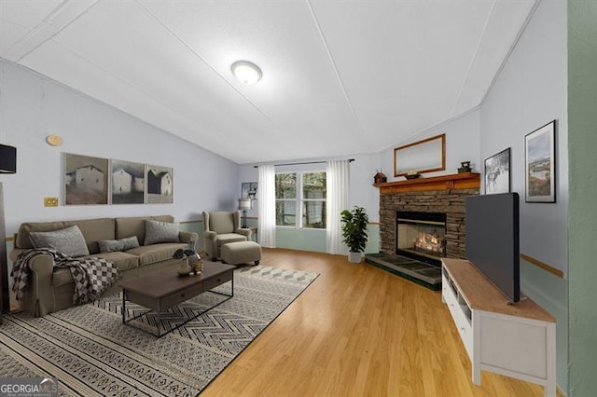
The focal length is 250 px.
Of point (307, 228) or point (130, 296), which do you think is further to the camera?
point (307, 228)

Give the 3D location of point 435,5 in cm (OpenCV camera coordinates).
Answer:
(95, -134, 171)

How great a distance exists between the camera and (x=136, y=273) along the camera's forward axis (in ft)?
10.9

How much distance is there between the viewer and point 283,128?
4109mm

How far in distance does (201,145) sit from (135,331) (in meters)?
3.93

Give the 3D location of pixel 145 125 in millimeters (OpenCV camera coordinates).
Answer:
(-2665, -1272, 4285)

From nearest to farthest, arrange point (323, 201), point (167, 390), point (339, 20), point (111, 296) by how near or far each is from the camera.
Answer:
point (167, 390), point (339, 20), point (111, 296), point (323, 201)

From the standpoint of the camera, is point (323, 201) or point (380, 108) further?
point (323, 201)

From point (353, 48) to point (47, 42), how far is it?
311cm

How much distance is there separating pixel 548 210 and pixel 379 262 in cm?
270

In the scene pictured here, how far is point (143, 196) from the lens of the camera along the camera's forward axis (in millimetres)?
4281

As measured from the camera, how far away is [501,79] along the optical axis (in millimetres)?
2404

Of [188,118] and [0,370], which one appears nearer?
[0,370]

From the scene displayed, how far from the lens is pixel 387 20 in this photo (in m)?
1.86

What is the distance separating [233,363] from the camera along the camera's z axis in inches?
72.0

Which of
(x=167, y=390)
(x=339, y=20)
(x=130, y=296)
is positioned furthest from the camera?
(x=130, y=296)

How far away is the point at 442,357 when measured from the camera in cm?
189

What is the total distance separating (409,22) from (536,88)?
1.06 meters

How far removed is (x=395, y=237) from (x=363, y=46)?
3286 millimetres

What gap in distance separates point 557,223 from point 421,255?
8.35ft

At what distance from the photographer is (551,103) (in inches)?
64.8

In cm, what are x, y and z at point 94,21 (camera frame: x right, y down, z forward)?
(-188, -163, 228)

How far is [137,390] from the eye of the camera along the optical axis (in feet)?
5.16
